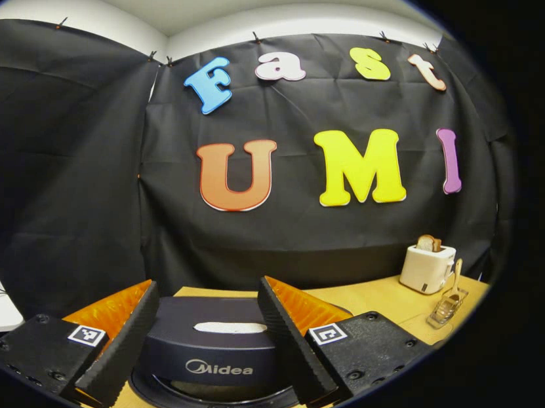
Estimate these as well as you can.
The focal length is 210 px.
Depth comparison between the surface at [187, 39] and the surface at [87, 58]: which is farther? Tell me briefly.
It's the surface at [187, 39].
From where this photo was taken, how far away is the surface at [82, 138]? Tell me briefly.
The camera is 518 mm from the surface at [82, 138].
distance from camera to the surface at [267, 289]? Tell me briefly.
Maybe 131 mm.
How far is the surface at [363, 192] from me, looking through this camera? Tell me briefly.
Its depth is about 690 mm.
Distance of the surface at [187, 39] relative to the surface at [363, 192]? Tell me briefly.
Estimated: 1428 mm.
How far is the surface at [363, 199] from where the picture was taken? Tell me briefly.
About 691 mm.
